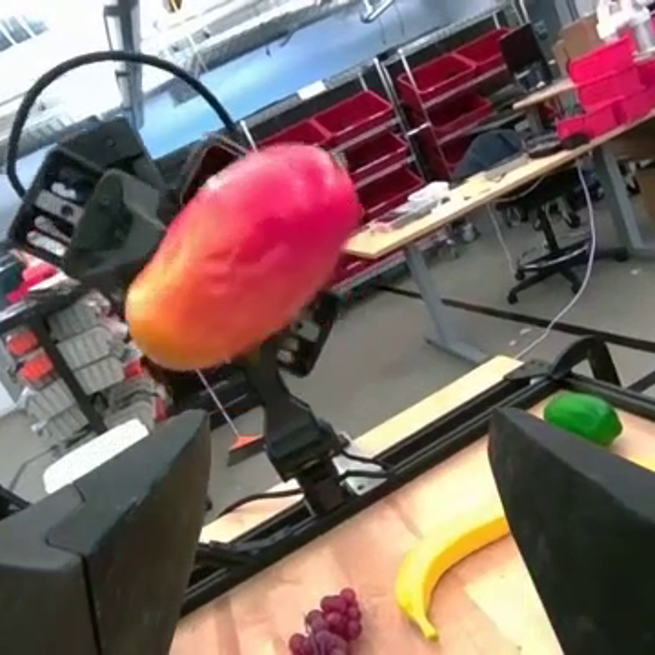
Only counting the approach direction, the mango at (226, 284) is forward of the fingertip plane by 11.4 cm.
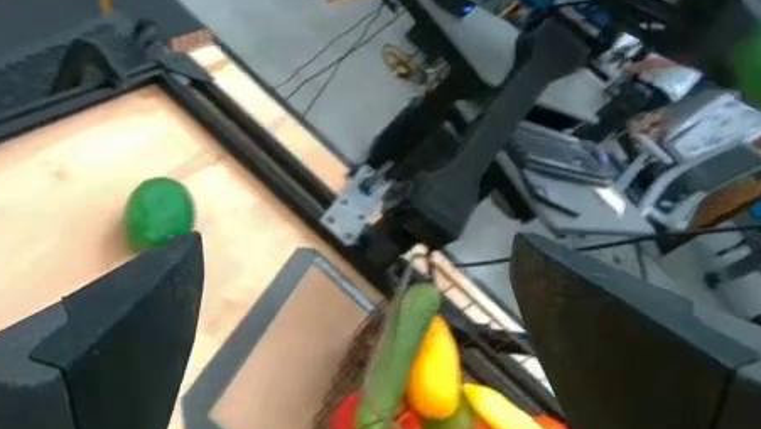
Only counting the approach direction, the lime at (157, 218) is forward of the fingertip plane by 35.1 cm.
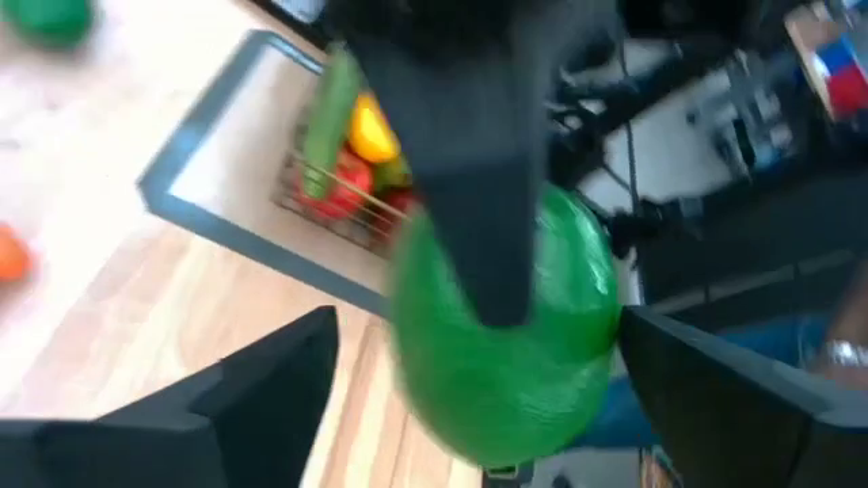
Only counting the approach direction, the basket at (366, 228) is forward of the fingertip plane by 39.3 cm.
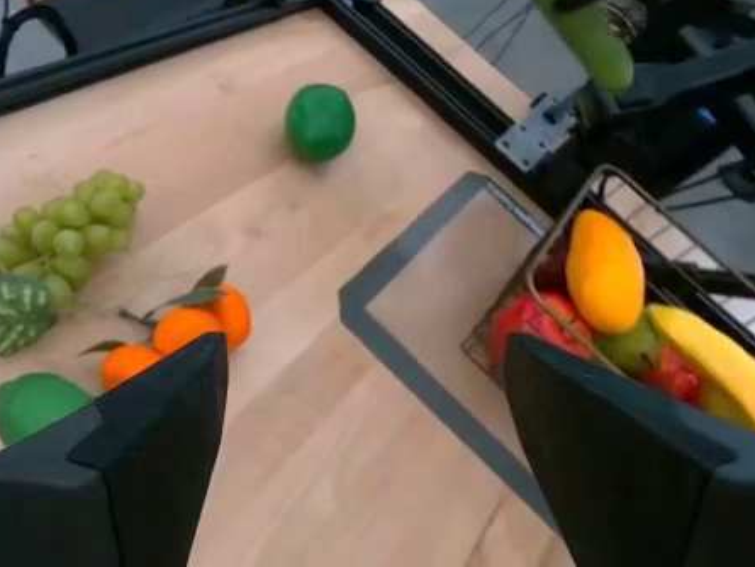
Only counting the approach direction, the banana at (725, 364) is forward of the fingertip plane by 26.1 cm.
